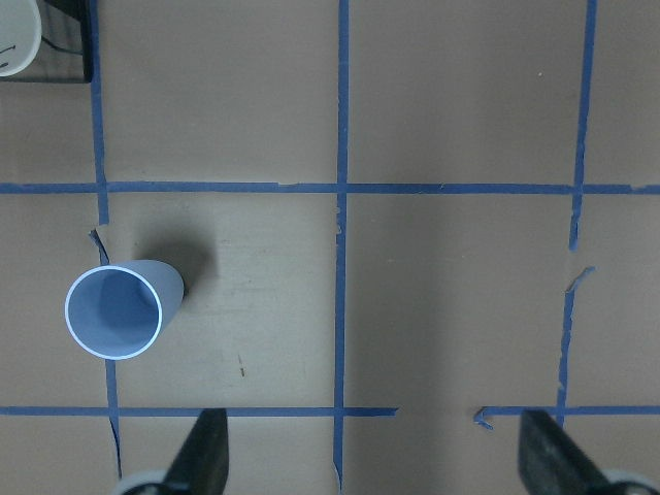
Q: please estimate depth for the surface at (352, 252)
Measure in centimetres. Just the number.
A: 49.4
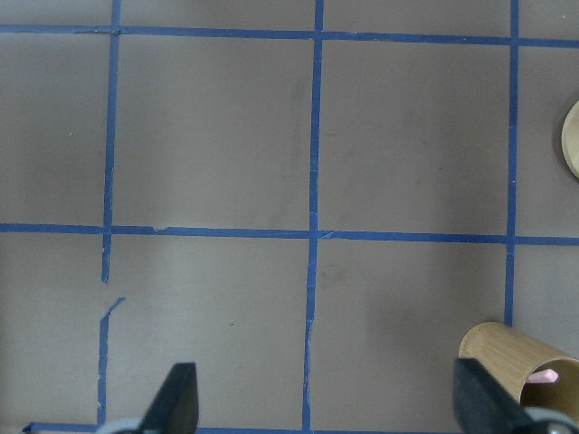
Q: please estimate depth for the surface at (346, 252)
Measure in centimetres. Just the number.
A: 50.3
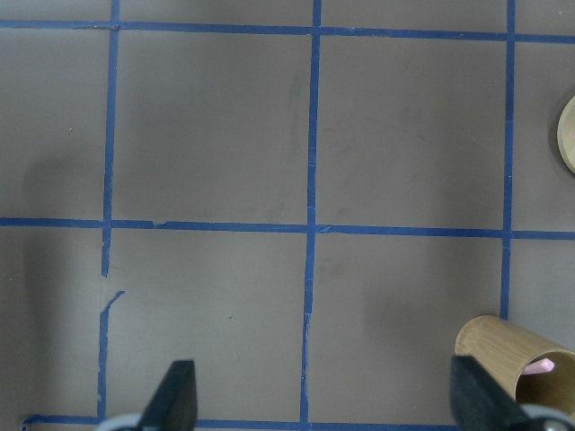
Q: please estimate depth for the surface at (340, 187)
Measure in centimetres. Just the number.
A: 50.4
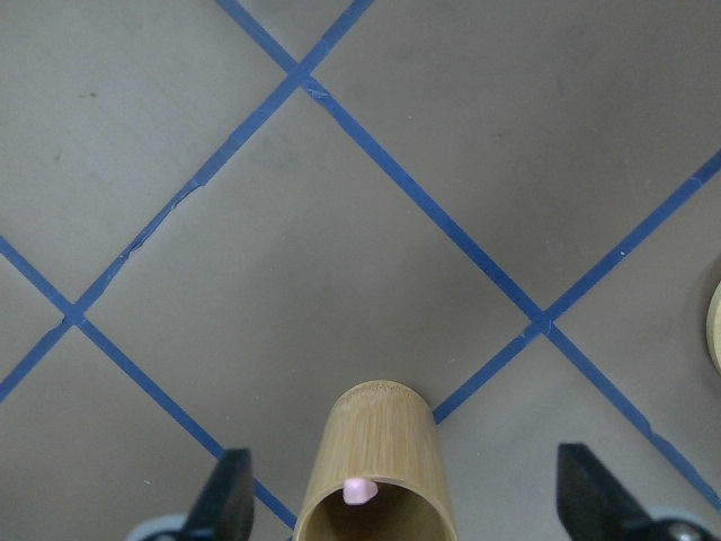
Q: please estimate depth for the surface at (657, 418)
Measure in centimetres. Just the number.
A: 36.9
